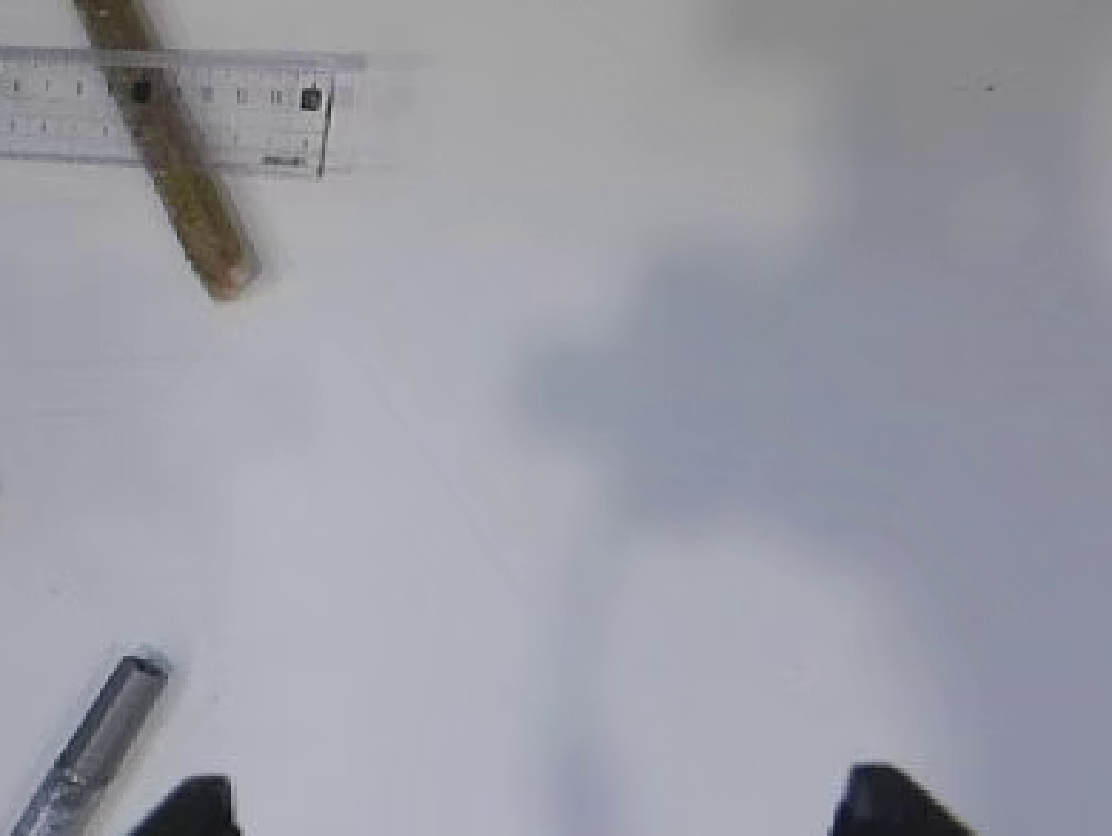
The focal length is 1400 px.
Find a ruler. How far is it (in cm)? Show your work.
Pixel: (269, 112)
Endpoints: (92, 160), (97, 49)
Size in pixels = sqrt((97 - 92)**2 + (160 - 49)**2) = 111 px
True size ~ 2.9 cm
Depth = focal length * true size / size in pixels = 1400 * 2.9 / 111 = 36.6 cm
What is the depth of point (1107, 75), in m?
0.319
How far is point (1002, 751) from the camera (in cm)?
31.2
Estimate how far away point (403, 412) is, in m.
0.352
